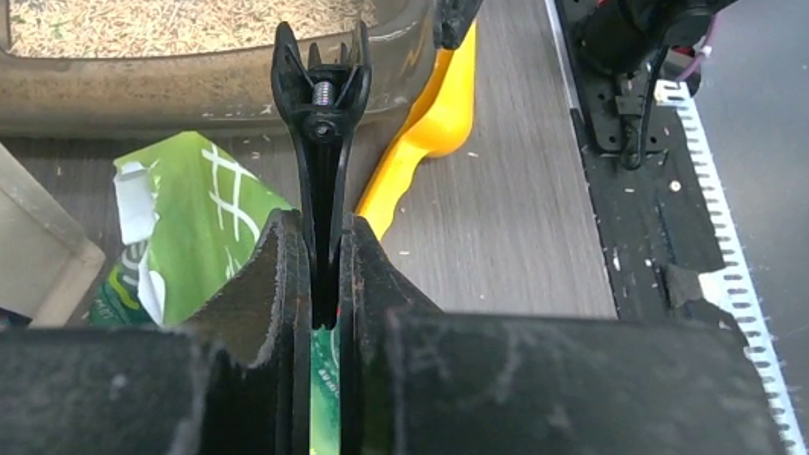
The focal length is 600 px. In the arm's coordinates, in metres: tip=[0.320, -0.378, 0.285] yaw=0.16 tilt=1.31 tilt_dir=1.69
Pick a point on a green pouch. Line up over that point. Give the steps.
Green pouch: pixel (189, 225)
Going straight down, the gripper lands at: (321, 225)
Error right in the picture ≈ -0.038 m
Error up in the picture ≈ 0.023 m
Picture right, in the arm's axes = (cos(yaw), sin(yaw)) = (cos(0.16), sin(0.16)) = (0.987, 0.159)
Picture up, in the arm's axes = (-sin(yaw), cos(yaw)) = (-0.159, 0.987)
Move = error right · picture right + error up · picture up = -0.038 · (0.987, 0.159) + 0.023 · (-0.159, 0.987) = (-0.041, 0.017) m
Target = tip + move = (0.320, -0.378) + (-0.041, 0.017) = (0.279, -0.361) m
Distance to move = √((-0.041)² + 0.017²) = 0.044 m
Lined up before the move (within 0.02 m)? 0.044 ≥ 0.02, so no
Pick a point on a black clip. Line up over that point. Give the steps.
Black clip: pixel (322, 89)
Going straight down, the gripper lands at: (321, 225)
Error right in the picture ≈ -0.004 m
Error up in the picture ≈ 0.025 m
Picture right, in the arm's axes = (cos(yaw), sin(yaw)) = (cos(0.16), sin(0.16)) = (0.987, 0.159)
Picture up, in the arm's axes = (-sin(yaw), cos(yaw)) = (-0.159, 0.987)
Move = error right · picture right + error up · picture up = -0.004 · (0.987, 0.159) + 0.025 · (-0.159, 0.987) = (-0.008, 0.024) m
Target = tip + move = (0.320, -0.378) + (-0.008, 0.024) = (0.312, -0.354) m
Distance to move = √((-0.008)² + 0.024²) = 0.025 m
Lined up before the move (within 0.02 m)? 0.025 ≥ 0.02, so no
